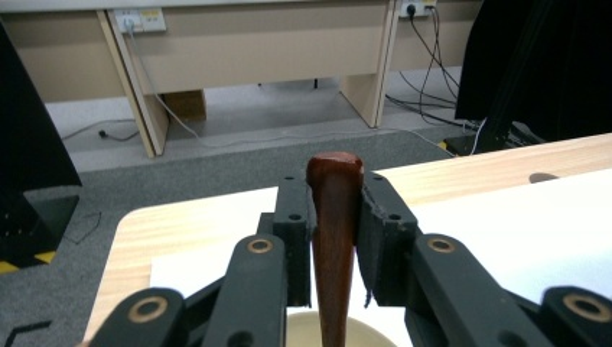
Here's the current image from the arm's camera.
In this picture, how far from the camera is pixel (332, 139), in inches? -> 67.9 in
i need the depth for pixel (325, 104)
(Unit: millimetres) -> 2073 mm
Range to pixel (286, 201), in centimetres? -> 8.2 cm
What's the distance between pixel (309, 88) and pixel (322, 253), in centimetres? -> 226.7 cm
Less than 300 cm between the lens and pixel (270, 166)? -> yep
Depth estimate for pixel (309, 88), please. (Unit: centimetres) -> 226.5 cm
